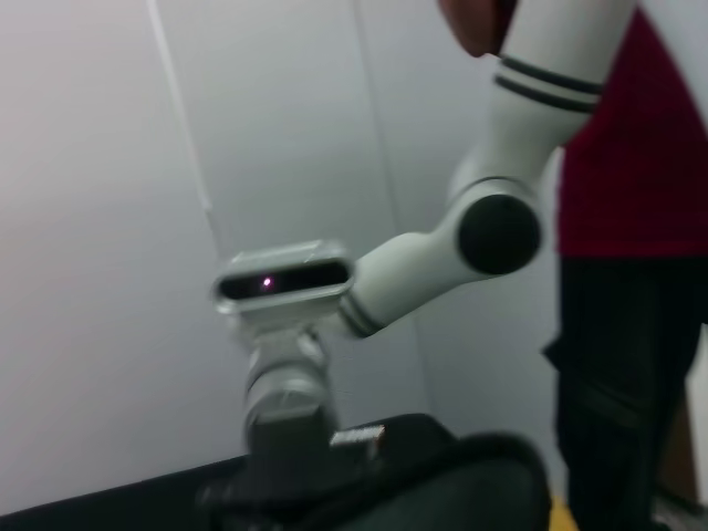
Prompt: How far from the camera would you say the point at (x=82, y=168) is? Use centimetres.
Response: About 79.5 cm

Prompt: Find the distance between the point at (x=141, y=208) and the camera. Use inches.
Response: About 32.4 in

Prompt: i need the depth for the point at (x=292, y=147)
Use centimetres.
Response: About 86.7 cm

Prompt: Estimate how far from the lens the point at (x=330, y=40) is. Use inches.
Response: About 33.8 in

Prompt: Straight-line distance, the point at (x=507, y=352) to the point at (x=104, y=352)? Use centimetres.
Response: About 57.8 cm

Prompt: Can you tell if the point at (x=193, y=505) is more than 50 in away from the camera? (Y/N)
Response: N

